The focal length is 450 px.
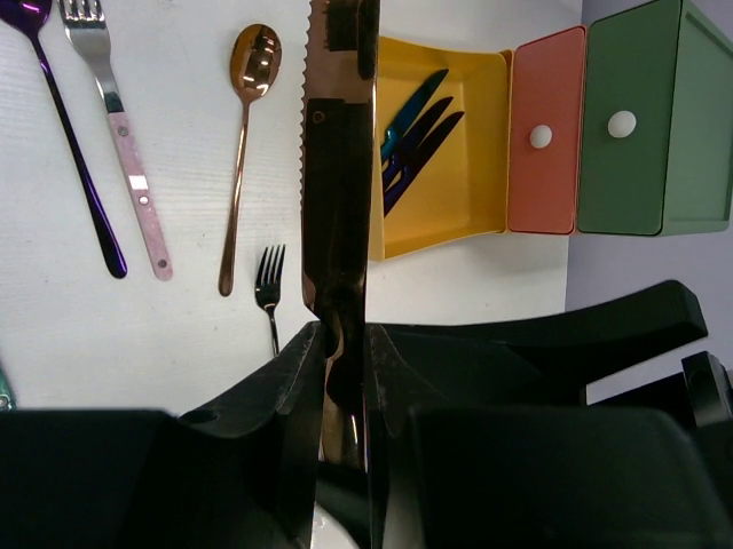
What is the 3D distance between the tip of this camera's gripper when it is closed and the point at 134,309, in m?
0.228

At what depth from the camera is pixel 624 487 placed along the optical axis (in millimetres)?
30

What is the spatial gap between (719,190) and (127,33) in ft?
1.820

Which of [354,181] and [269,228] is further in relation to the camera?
[269,228]

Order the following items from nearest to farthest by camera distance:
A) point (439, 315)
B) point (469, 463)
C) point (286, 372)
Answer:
point (469, 463), point (286, 372), point (439, 315)

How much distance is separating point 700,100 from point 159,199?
0.458 metres

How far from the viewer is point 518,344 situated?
0.157 metres

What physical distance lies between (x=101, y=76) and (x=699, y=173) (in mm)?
498

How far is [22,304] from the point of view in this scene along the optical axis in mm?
274

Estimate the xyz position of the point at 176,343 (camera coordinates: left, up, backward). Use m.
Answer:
(0.140, -0.047, -0.338)

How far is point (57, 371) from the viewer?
29.0cm

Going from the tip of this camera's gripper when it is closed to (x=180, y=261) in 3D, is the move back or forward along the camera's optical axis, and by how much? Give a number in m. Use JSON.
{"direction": "forward", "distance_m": 0.184}

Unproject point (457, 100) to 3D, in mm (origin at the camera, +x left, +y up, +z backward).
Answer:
(-109, 206, -504)

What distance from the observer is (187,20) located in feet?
1.043

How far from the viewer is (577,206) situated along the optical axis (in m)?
0.410

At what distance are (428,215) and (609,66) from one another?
0.213 m

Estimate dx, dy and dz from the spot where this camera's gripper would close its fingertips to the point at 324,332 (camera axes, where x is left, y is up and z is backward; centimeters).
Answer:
(0.6, 0.2, 1.3)

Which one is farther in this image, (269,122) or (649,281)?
(649,281)

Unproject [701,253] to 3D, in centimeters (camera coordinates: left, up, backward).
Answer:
(-48.2, 4.0, -62.6)

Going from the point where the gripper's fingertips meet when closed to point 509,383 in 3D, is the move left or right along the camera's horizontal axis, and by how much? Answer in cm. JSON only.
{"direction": "right", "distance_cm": 6.0}

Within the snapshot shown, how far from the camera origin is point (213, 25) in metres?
0.330

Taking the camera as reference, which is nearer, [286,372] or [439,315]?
[286,372]

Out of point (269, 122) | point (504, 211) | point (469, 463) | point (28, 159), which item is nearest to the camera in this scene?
point (469, 463)

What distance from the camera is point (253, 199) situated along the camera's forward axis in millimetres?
366

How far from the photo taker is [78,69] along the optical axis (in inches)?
11.02

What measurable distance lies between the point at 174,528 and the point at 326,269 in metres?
0.095

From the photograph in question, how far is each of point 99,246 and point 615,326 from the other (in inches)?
11.94
